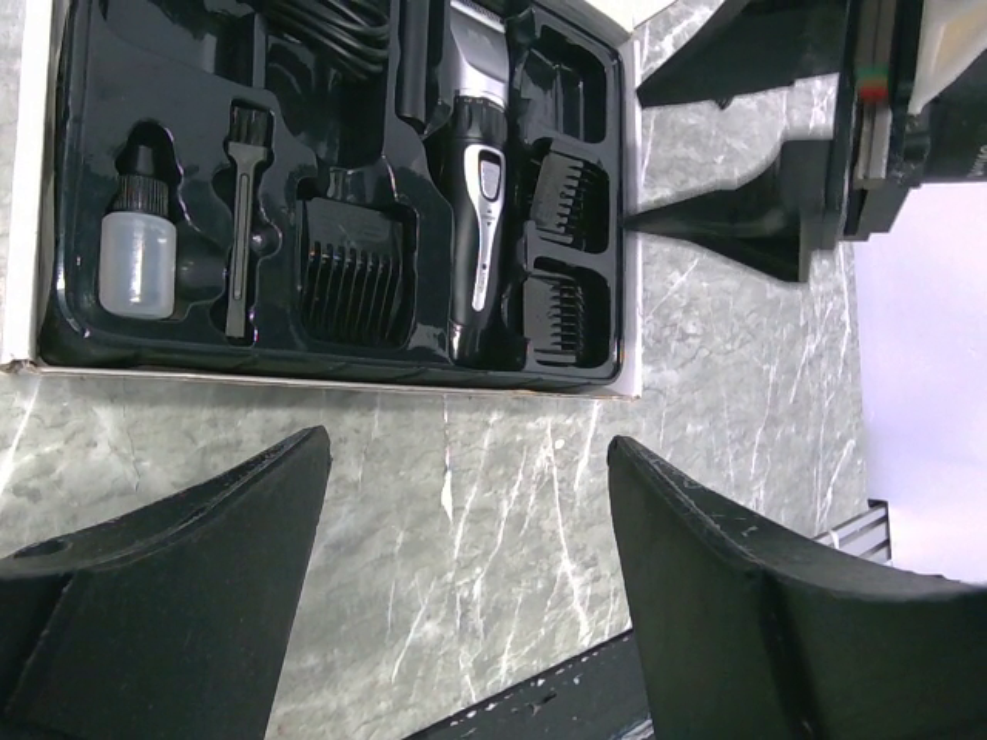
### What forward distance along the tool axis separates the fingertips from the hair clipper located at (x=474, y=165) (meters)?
0.168 m.

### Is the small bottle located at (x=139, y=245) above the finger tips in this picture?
Yes.

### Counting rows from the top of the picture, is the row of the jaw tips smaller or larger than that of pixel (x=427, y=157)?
Larger.

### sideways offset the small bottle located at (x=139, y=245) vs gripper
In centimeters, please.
Left 10.3 cm.

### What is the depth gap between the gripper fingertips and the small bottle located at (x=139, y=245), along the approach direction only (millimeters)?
65 mm.

